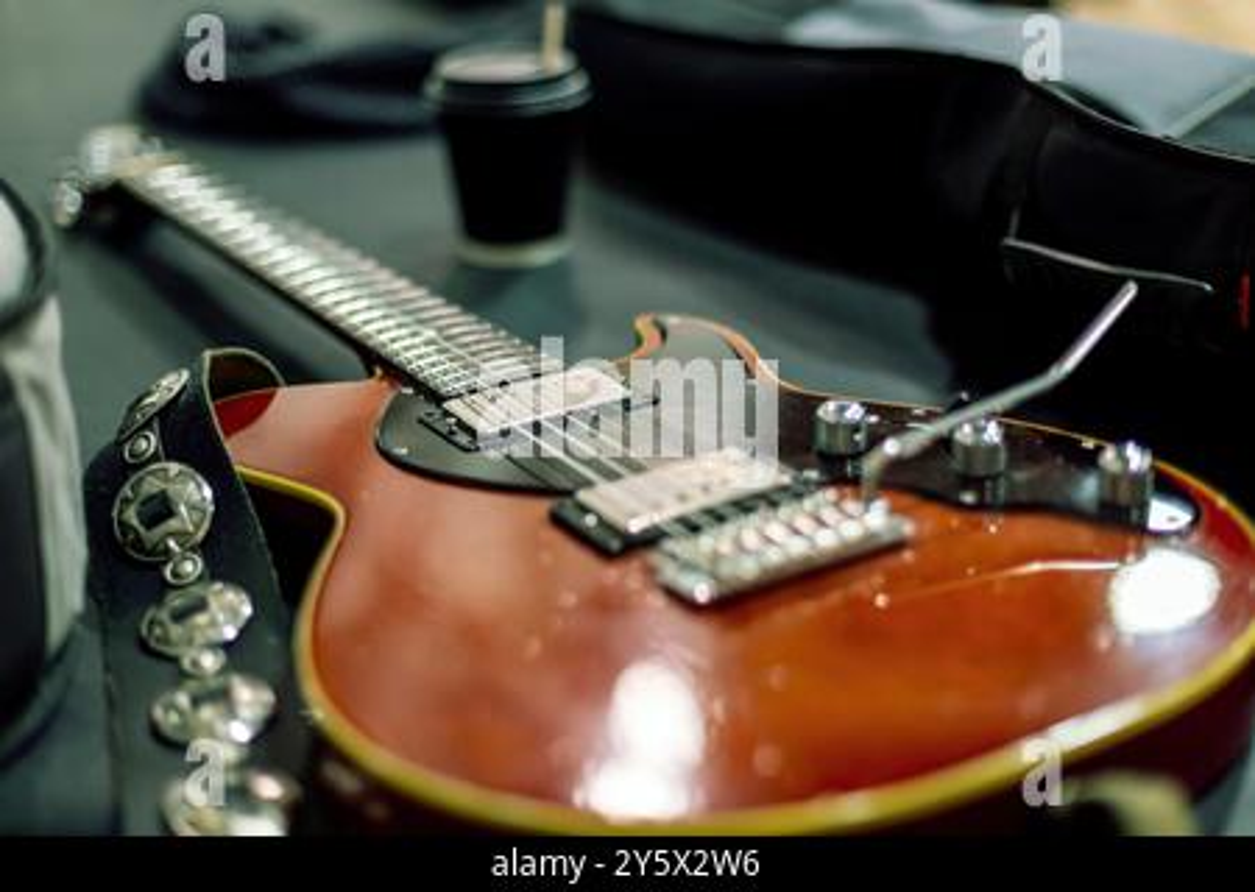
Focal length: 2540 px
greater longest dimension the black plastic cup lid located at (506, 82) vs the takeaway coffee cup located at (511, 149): The takeaway coffee cup
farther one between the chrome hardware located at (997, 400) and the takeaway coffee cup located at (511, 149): The takeaway coffee cup
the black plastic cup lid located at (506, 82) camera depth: 1.3 metres
